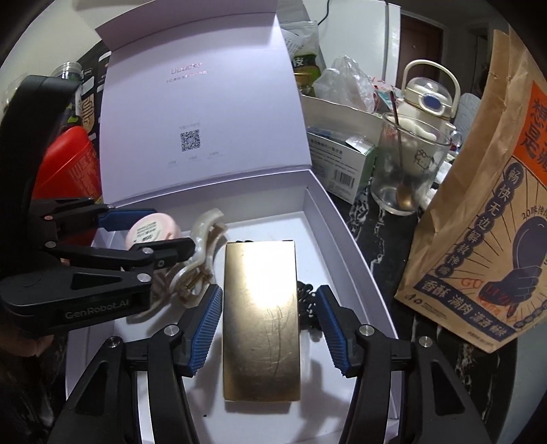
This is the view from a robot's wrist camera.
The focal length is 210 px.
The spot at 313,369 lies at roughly 5 in from the camera.
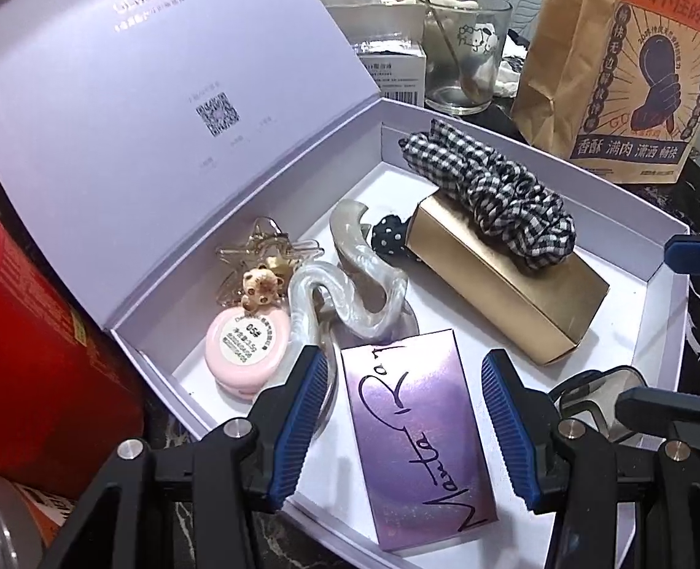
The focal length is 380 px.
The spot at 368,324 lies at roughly 6 in from the camera.
